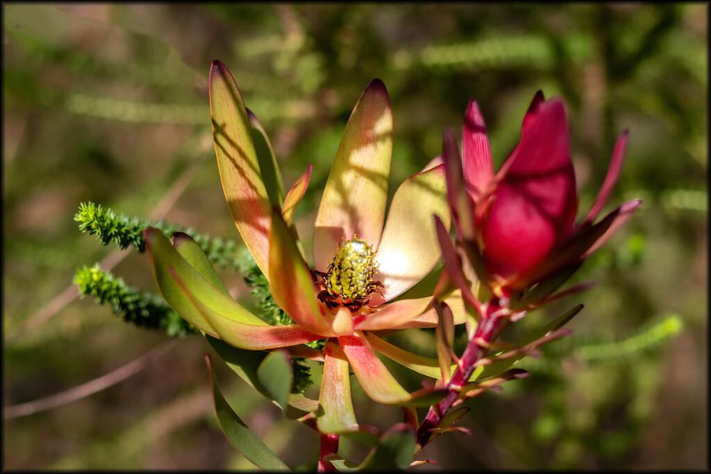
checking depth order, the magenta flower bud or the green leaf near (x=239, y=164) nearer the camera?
the magenta flower bud

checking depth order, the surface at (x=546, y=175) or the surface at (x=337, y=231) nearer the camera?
the surface at (x=546, y=175)

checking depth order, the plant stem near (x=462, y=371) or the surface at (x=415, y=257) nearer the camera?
the plant stem near (x=462, y=371)

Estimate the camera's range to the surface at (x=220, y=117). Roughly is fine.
About 19 cm from the camera.

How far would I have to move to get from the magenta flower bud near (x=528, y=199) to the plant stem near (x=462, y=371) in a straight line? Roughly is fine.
roughly 4 cm

